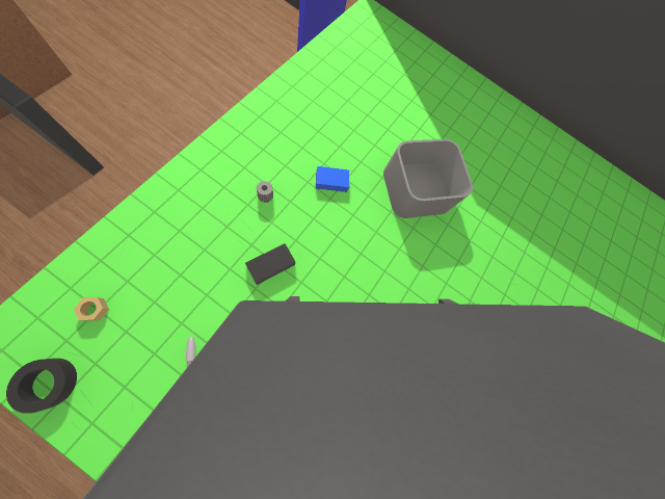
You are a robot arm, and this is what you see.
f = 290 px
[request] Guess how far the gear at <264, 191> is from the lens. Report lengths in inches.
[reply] ~15.7 inches
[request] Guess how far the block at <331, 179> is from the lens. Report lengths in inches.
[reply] ~17.0 inches
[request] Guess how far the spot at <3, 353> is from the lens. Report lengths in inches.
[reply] ~12.4 inches
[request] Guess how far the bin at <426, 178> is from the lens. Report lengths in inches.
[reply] ~18.8 inches
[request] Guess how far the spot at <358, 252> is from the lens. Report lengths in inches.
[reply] ~16.6 inches
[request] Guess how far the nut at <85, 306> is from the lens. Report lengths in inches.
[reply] ~13.3 inches
